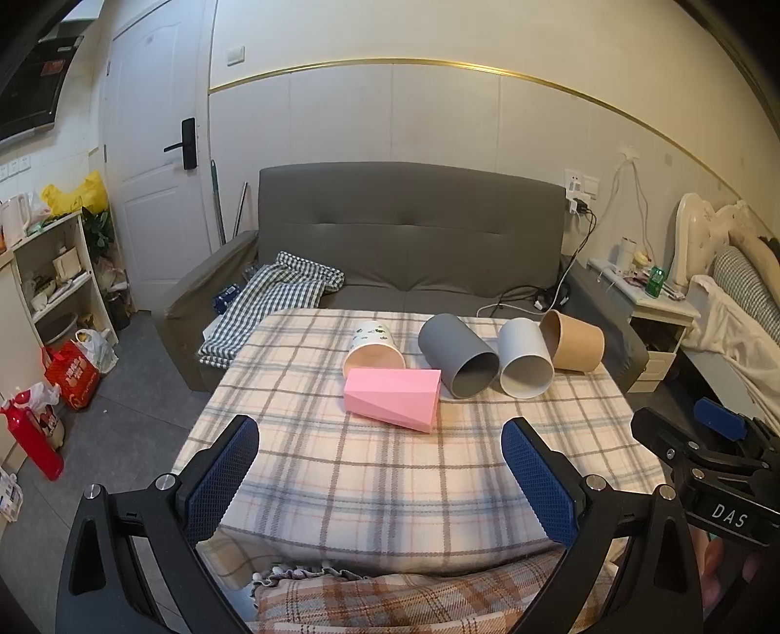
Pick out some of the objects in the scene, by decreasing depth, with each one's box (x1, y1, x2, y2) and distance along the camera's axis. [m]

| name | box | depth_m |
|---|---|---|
| gray sofa | [154, 162, 648, 391] | 0.991 |
| checkered cloth | [197, 251, 344, 369] | 0.942 |
| white cylindrical cup | [615, 237, 637, 274] | 0.884 |
| dark gray cylindrical cup | [418, 314, 499, 398] | 0.385 |
| white cylindrical cup | [498, 317, 554, 399] | 0.371 |
| brown paper cup | [540, 310, 604, 372] | 0.349 |
| white cylindrical cup | [343, 320, 406, 378] | 0.329 |
| checkered cloth | [175, 310, 663, 587] | 0.248 |

